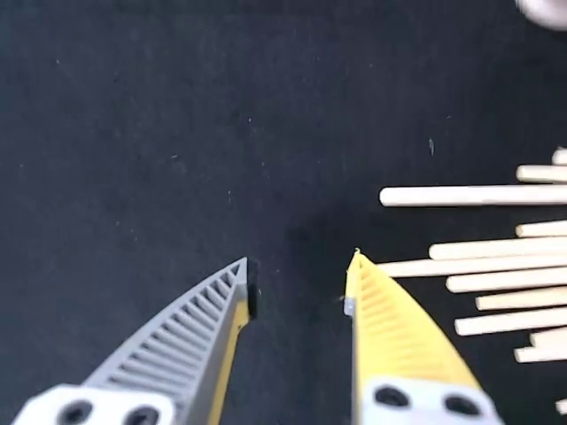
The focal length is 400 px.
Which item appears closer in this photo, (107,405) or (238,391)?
(107,405)

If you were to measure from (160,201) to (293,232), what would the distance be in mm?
51

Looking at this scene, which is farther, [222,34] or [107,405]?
[222,34]

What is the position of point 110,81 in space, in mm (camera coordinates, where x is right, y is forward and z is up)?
(-62, 154, 48)

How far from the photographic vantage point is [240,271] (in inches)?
4.60

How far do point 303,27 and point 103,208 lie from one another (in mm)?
100

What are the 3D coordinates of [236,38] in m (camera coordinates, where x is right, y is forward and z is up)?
(-0.014, 0.149, 0.062)

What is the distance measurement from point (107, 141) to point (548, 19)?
16.3cm

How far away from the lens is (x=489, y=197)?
137 mm

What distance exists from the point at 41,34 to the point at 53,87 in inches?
0.85

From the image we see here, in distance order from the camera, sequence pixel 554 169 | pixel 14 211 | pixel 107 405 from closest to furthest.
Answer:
pixel 107 405 → pixel 554 169 → pixel 14 211

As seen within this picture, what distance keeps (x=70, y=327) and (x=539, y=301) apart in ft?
0.556

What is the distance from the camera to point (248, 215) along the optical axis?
0.149 m

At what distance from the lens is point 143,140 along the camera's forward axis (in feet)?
0.500

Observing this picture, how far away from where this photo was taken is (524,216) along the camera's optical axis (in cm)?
14.0

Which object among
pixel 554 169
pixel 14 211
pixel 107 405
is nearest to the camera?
pixel 107 405

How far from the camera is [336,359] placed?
0.146 metres

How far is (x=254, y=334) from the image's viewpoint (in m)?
0.149

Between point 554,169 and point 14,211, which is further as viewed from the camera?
point 14,211

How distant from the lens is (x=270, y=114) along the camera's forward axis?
14.8 cm

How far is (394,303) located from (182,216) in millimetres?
83

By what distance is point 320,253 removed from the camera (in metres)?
0.146

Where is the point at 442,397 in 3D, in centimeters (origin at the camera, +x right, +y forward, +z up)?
(3.0, 7.3, -3.4)
